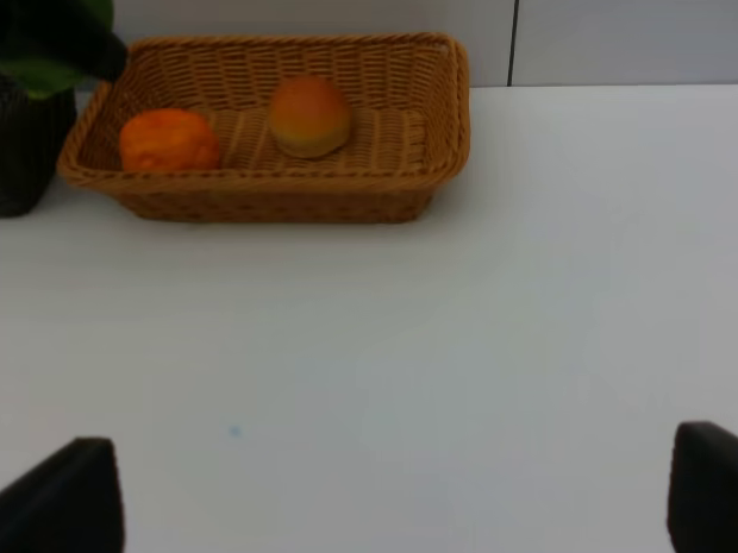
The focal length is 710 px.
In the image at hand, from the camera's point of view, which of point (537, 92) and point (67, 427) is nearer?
point (67, 427)

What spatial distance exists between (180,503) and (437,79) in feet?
1.277

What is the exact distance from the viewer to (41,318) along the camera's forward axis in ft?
1.643

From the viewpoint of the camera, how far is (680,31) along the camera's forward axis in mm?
603

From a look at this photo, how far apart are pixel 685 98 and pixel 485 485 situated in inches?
16.22

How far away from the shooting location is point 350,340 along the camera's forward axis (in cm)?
46.9

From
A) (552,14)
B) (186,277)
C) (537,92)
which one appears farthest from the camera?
(537,92)

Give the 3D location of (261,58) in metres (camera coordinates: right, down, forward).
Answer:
(-0.091, -0.184, 0.613)

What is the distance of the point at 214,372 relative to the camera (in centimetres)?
45.8

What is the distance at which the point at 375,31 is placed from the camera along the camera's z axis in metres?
0.624

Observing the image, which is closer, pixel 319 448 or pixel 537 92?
pixel 319 448

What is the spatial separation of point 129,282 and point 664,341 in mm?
366

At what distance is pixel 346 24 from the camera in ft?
2.034

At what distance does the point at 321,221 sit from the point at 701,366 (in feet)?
0.906

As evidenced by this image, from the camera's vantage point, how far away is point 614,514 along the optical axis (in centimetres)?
37.8

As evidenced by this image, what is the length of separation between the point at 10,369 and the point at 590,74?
0.519 meters

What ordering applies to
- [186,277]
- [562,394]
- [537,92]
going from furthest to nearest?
[537,92]
[186,277]
[562,394]

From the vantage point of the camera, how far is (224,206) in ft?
1.725

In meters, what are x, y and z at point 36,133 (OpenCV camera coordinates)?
(-0.252, -0.108, 0.550)

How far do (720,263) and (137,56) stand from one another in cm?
48.3

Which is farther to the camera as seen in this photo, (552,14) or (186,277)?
(552,14)

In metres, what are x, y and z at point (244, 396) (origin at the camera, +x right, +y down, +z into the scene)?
(-0.077, 0.075, 0.444)

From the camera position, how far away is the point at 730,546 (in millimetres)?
101
